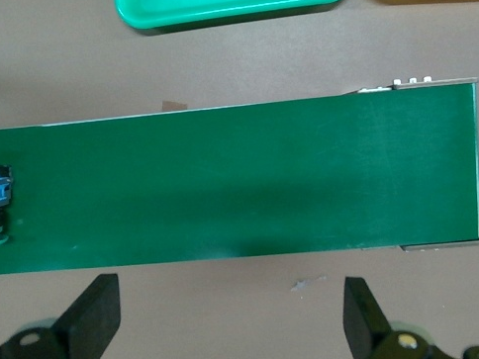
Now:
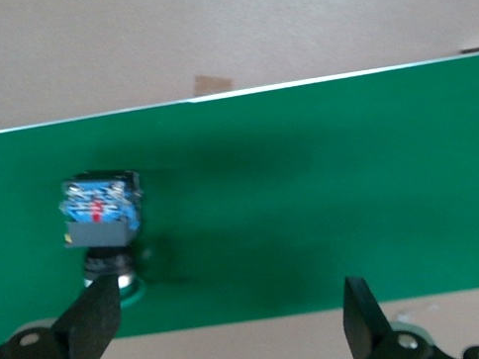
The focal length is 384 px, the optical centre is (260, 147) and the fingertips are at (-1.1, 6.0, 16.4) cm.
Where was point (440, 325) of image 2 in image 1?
[329, 292]
